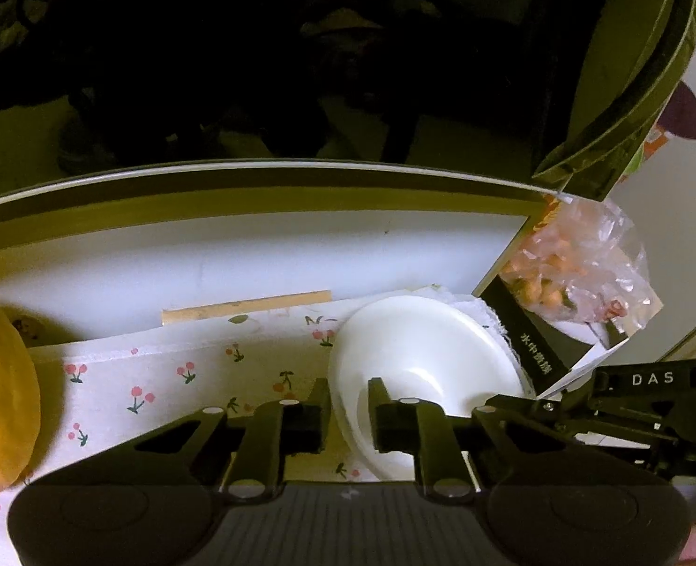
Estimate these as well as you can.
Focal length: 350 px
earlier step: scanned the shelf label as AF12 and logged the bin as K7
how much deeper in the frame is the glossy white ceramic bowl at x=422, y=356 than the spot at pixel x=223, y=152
About 10 cm
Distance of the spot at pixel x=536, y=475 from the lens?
About 6 cm
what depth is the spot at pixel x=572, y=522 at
About 4 cm
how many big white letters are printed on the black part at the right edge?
there are three letters there.
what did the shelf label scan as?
AF12
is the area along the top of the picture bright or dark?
it's mostly very dark up there.
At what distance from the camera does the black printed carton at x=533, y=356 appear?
About 40 cm
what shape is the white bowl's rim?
the rim is round.
